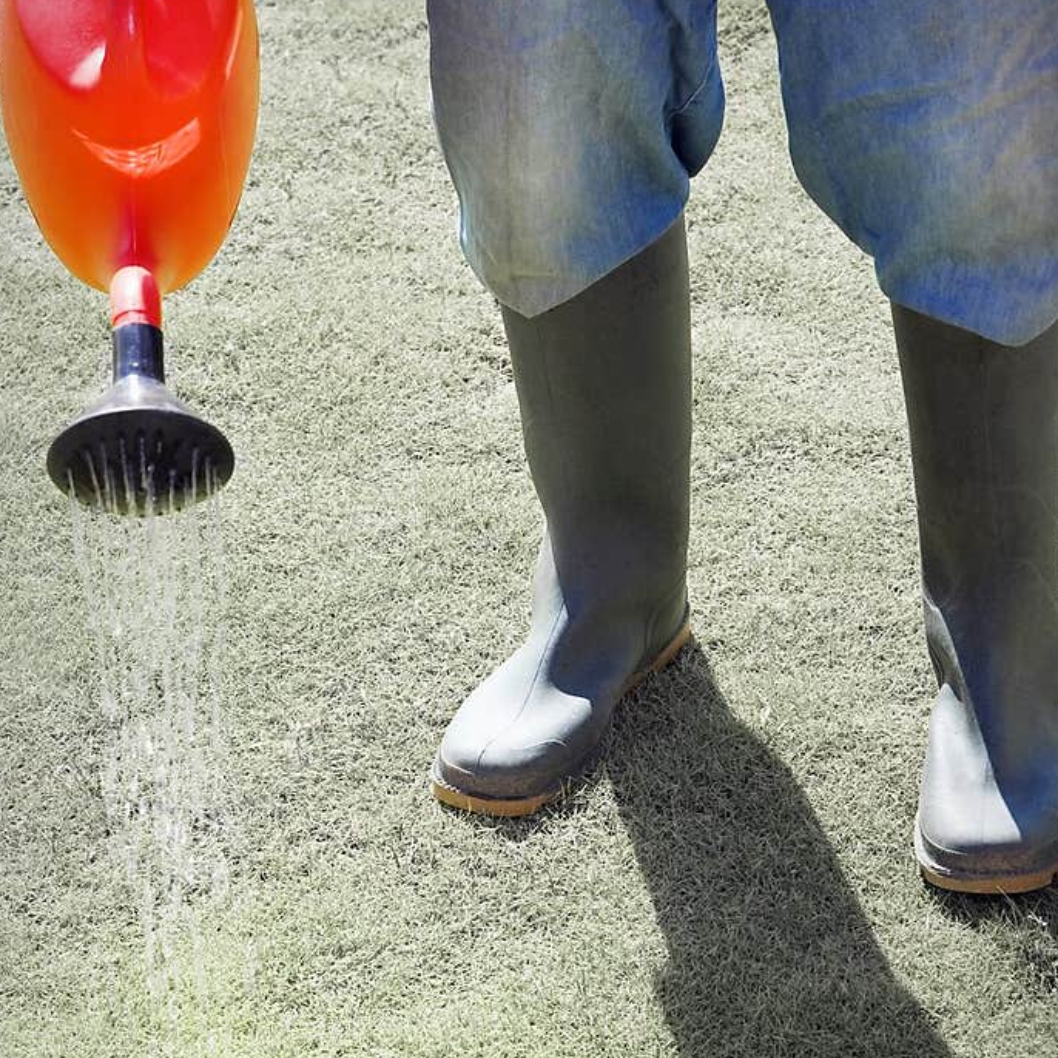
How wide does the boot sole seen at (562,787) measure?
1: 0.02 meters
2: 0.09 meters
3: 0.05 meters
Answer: 2
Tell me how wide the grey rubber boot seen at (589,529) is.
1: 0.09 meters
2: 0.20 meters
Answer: 1
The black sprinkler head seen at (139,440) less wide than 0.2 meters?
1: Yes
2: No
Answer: 1
